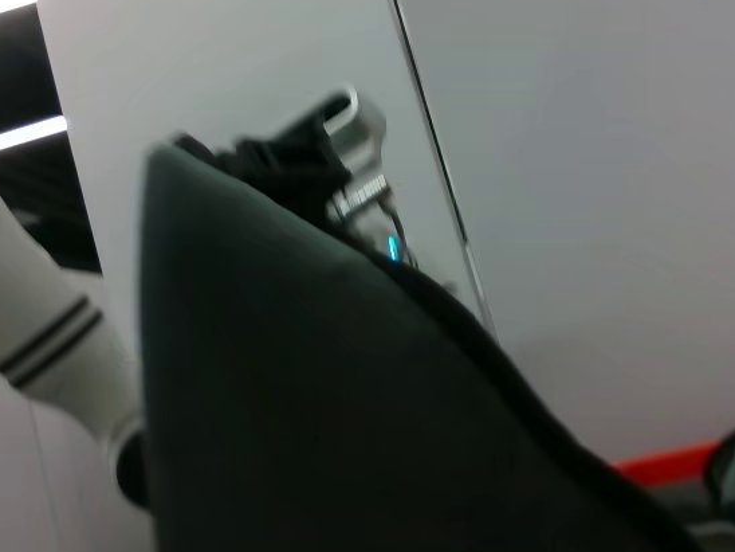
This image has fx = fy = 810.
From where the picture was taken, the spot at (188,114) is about 873 millimetres away.
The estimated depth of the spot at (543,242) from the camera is 786 millimetres.
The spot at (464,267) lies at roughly 798 millimetres from the camera.
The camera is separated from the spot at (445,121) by 812 millimetres.
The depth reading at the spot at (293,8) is 850 millimetres.
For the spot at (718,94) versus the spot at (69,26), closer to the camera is the spot at (718,94).
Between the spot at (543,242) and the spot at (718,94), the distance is 211 millimetres.
